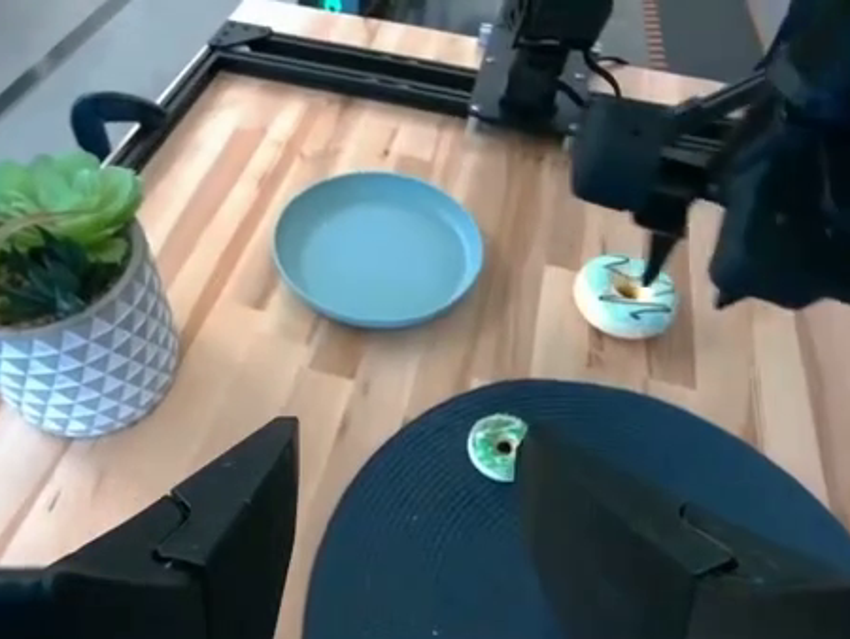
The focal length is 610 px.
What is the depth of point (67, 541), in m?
0.396
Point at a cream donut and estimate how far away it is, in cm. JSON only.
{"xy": [628, 309], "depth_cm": 50.1}
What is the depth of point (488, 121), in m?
0.683
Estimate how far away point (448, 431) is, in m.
0.455
